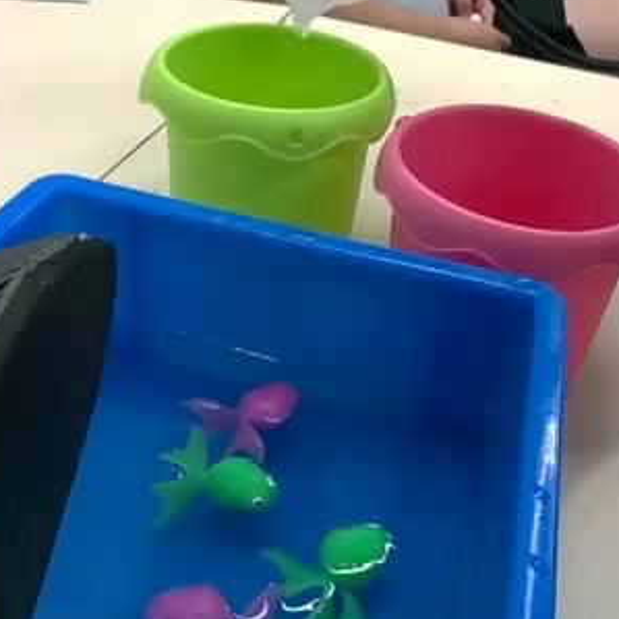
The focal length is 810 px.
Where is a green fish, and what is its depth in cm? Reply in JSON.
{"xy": [352, 555], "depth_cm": 24.0}
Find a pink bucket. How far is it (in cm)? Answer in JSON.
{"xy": [489, 185], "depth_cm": 38.3}
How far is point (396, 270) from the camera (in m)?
0.282
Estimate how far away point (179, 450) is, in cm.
28.5
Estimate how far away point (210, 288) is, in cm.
29.9
